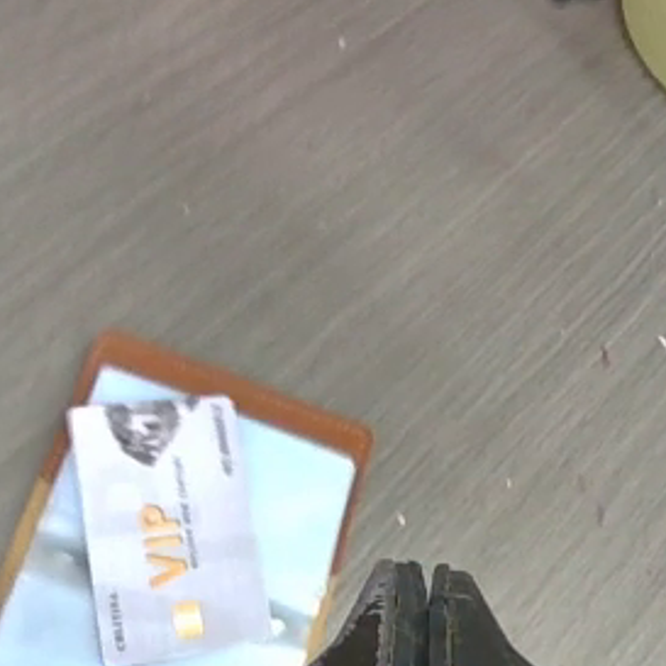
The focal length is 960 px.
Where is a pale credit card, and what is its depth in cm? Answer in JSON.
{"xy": [159, 464], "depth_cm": 31.9}
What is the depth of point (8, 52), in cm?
34.8
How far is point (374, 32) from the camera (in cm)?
41.9
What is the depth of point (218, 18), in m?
0.39
